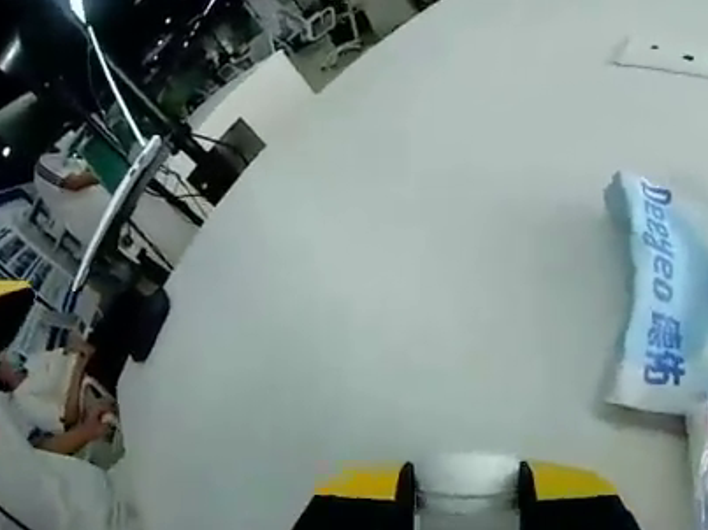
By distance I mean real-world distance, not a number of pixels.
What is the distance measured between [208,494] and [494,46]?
2.292 feet

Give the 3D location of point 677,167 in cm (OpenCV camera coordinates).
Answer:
(22.0, -7.8, 18.4)

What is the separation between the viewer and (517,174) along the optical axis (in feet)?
0.89

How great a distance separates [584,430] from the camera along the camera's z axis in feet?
0.43

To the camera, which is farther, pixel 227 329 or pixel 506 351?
pixel 227 329

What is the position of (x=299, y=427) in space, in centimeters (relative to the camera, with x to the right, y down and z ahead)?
(-4.2, 10.7, 23.6)

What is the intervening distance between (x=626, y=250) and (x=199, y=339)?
0.42 m

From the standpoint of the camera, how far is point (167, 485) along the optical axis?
0.29 metres

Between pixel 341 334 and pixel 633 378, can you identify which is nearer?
pixel 633 378

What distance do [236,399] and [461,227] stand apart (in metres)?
0.23

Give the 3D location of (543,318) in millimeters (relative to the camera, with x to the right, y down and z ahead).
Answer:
(102, 29, 182)

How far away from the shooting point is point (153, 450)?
0.34 metres

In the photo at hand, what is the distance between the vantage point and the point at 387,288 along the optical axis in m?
0.27

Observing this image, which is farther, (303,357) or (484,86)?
(484,86)

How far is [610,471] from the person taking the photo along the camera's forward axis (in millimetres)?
114

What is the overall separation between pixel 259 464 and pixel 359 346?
0.12 m

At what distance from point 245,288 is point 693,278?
15.65 inches

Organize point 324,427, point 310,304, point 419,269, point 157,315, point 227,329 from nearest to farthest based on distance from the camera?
point 324,427
point 419,269
point 310,304
point 227,329
point 157,315

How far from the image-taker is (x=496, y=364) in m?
0.18

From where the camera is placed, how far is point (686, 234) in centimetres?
14.5

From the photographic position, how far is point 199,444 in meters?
0.29

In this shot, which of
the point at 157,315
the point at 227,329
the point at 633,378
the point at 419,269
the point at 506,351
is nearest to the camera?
the point at 633,378

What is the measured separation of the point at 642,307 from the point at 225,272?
44.4 cm
